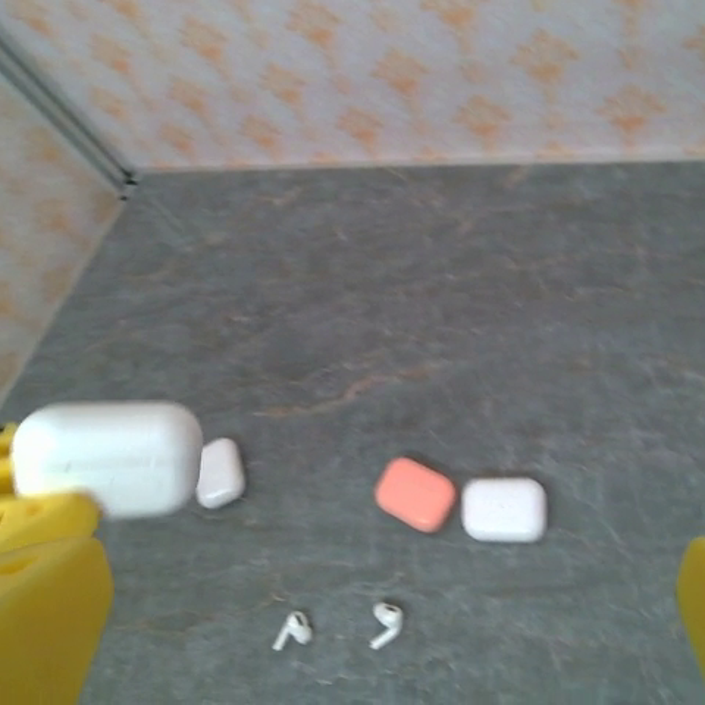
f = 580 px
- Give the 3D distance separating the white charging case near (131, 454) and the earbud near (387, 613). No need to be exact.
- 28 cm
- Let's figure out how wide the white charging case near (131, 454) is. No need to be exact.
- 4 cm
- Which of these two is further from the camera: the white charging case near (131, 454), the earbud near (387, 613)?
- the earbud
